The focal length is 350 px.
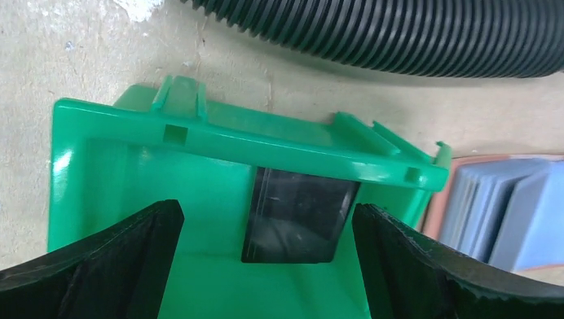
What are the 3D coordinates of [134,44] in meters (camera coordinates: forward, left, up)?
(0.169, 0.072, 0.056)

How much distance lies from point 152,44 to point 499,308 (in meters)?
0.172

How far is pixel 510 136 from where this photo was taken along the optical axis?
0.237 metres

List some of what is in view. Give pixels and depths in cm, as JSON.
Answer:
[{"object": "green bin", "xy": [138, 189], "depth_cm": 19.6}]

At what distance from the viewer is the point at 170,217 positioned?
0.449ft

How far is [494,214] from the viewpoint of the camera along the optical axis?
224mm

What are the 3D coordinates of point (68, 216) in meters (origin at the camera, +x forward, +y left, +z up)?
(0.115, 0.070, -0.019)

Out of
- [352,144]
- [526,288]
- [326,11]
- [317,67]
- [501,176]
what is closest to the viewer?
[526,288]

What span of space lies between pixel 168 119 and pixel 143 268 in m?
0.047

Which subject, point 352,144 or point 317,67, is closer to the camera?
point 352,144

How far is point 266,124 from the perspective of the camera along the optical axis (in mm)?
175

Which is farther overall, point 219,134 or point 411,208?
point 411,208

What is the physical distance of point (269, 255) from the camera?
8.80 inches

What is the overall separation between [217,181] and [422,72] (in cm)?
12.4

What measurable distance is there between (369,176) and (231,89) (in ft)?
0.303

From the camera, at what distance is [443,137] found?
8.91 inches

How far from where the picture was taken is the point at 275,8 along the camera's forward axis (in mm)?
139

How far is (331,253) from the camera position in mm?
233
